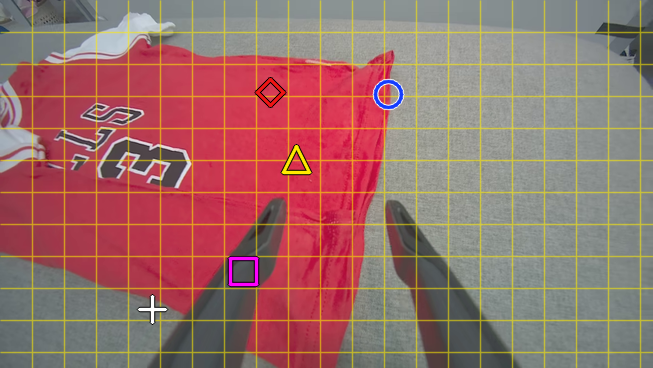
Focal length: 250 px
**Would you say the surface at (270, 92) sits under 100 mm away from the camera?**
no

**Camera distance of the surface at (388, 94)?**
223 mm

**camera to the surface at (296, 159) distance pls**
198 mm

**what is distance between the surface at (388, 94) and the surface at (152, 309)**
243 mm

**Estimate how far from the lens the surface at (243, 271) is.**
73 mm

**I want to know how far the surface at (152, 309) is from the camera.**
162 mm

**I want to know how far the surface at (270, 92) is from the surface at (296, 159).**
81 mm

